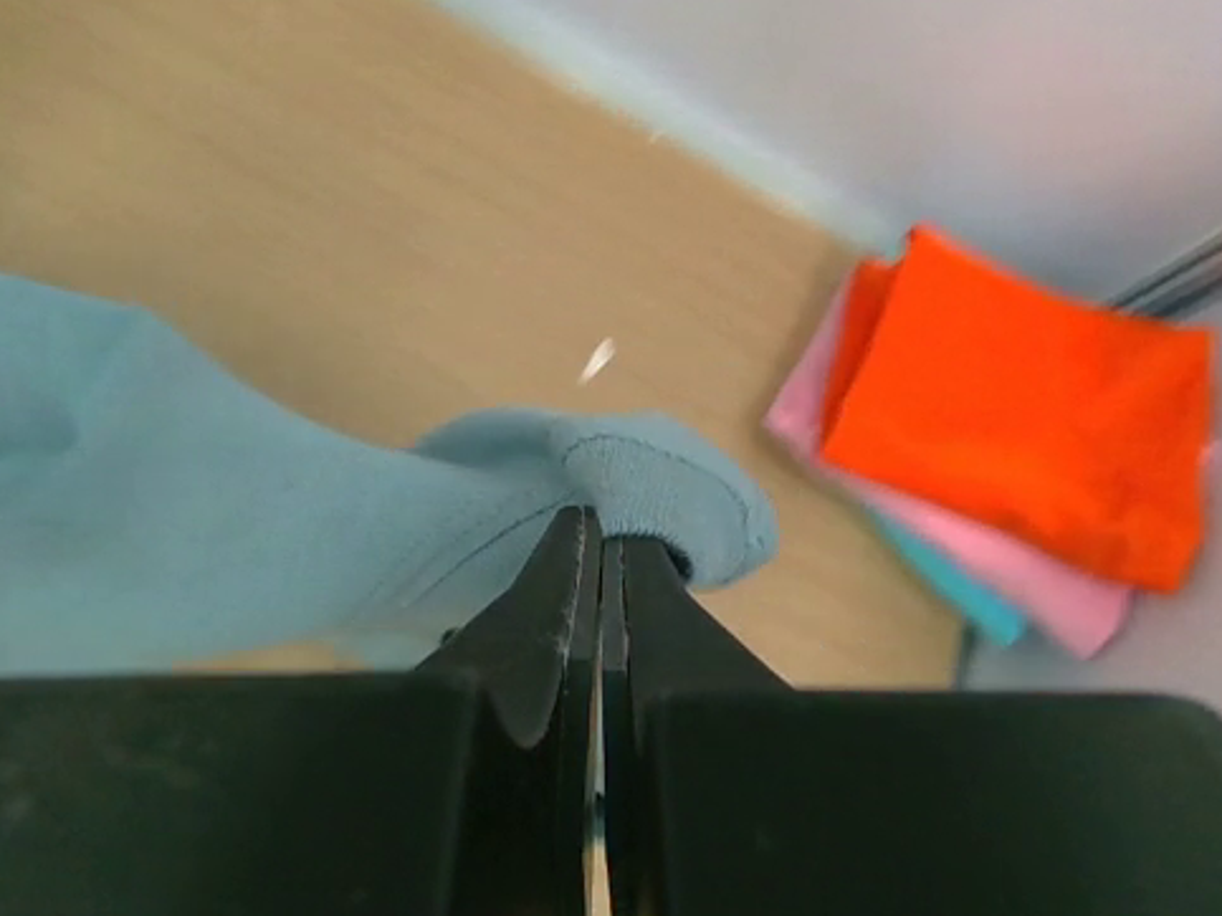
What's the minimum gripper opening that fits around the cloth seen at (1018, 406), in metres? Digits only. 0.214
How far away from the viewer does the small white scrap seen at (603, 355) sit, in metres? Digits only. 0.641
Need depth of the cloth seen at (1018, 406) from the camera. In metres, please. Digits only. 0.584
